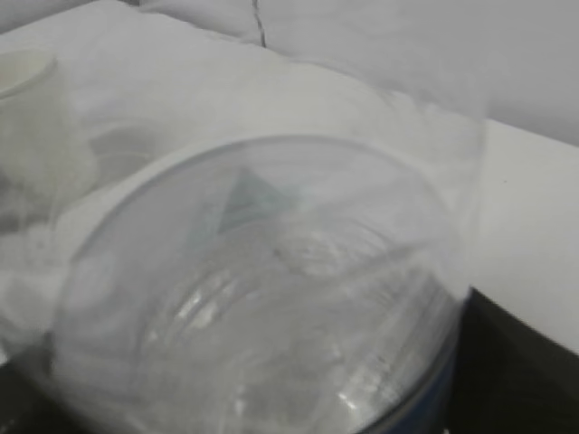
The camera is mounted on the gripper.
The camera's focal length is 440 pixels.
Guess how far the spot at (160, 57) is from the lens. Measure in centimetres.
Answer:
50.2
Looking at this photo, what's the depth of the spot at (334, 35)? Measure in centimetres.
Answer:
39.2
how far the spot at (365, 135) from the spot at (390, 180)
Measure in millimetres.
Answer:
55
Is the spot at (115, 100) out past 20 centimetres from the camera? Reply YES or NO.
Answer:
YES
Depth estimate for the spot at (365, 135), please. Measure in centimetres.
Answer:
31.9
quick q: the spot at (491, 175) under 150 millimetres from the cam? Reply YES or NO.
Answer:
NO
